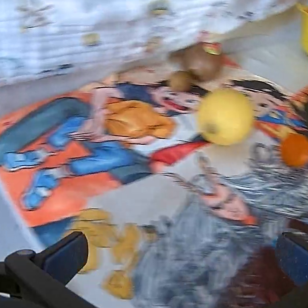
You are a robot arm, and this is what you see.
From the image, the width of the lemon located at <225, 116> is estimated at 0.057 metres.
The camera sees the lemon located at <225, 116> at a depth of 0.260 metres.
